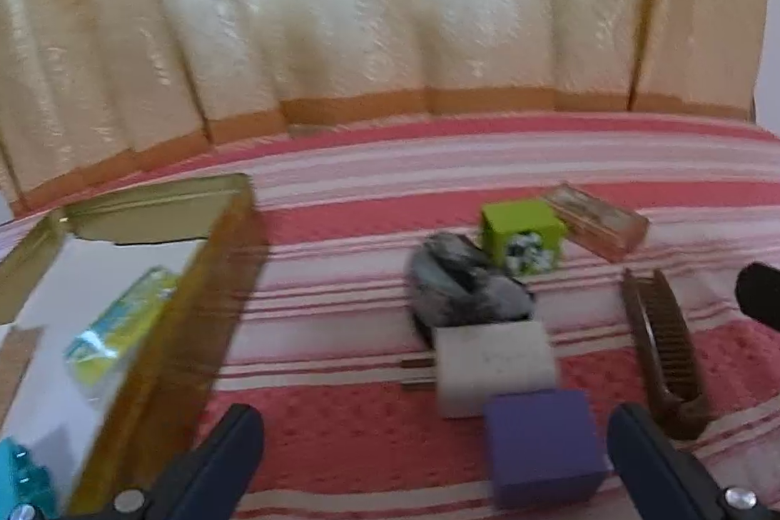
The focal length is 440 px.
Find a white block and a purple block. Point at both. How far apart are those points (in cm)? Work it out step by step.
White block: pixel (481, 363), depth ≈ 16.6 cm
Purple block: pixel (544, 446), depth ≈ 13.7 cm
Offset in the image plane ≈ 3.1 cm
Depth offset = 16.6 − 13.7 = 2.9 cm
Total distance = √(offset in the image plane² + depth offset²) = √(3.1² + 2.9²) = 4.2 cm
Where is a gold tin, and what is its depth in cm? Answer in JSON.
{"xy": [152, 417], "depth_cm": 13.1}
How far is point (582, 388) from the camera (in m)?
0.18
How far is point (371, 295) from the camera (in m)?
0.23
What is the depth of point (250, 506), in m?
0.14
